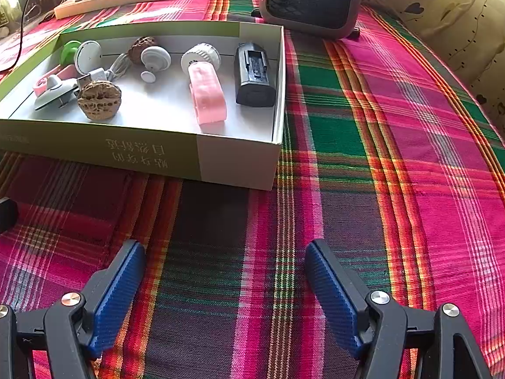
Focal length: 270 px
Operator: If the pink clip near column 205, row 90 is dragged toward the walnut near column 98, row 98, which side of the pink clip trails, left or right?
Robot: right
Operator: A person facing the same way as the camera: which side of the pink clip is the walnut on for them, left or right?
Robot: left
